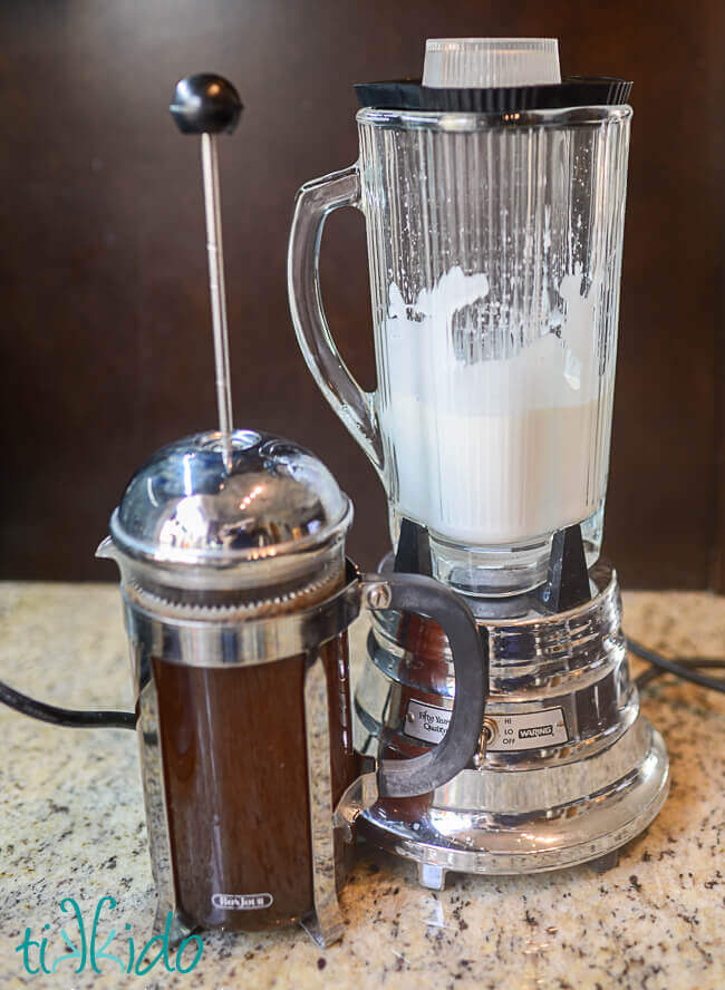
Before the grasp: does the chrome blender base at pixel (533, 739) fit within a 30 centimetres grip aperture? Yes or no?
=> Yes.
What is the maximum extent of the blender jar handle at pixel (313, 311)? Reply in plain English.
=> I'd put the blender jar handle at pixel (313, 311) at 14.0 centimetres.
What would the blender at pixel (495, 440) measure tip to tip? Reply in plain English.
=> Around 38.0 centimetres, longest side.
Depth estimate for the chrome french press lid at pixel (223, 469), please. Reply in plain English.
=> The chrome french press lid at pixel (223, 469) sits about 69.8 centimetres away.
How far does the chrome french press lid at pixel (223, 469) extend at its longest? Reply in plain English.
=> 21.7 centimetres end to end.
